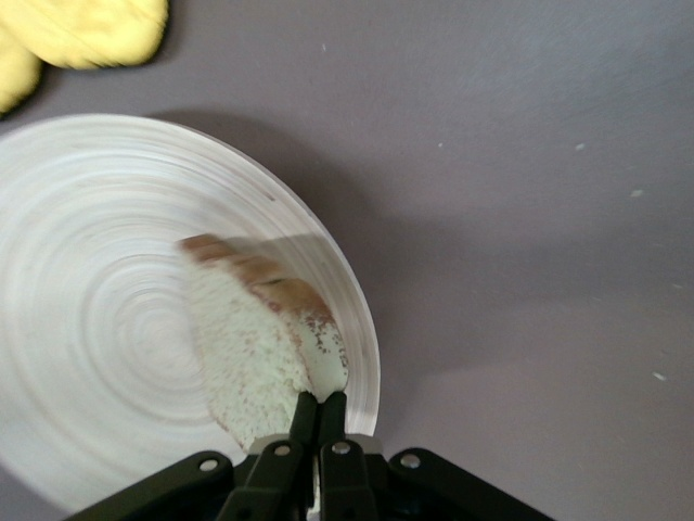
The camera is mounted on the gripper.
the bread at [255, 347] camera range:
6.6 inches.
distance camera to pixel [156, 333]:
10.9 inches.
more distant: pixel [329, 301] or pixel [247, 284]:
Pixel [329, 301].
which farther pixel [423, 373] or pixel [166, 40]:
Pixel [423, 373].
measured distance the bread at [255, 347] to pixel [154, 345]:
5.9 inches.
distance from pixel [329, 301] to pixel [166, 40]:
6.9 inches.
